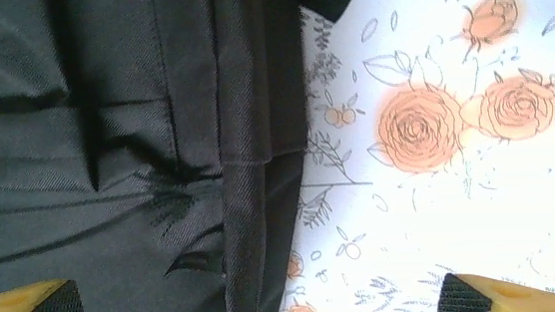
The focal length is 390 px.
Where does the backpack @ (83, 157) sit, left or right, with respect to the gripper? Left
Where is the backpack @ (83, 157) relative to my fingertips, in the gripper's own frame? Left 4.1 inches, down 1.3 inches and forward 5.5 inches
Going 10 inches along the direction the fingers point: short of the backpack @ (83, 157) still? No
